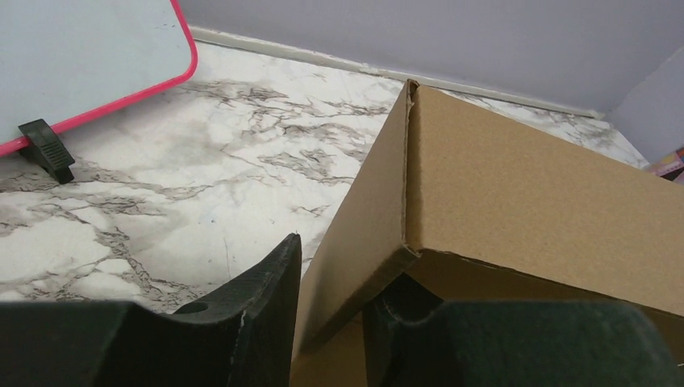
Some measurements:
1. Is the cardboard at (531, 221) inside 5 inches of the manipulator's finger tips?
Yes.
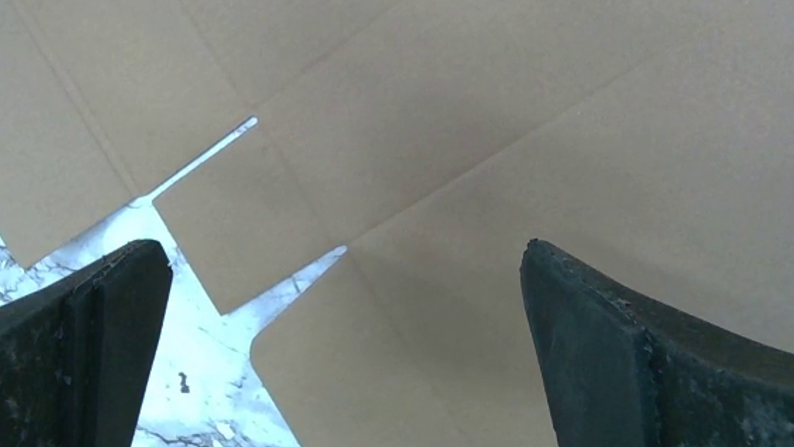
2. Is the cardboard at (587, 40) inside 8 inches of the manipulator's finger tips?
Yes.
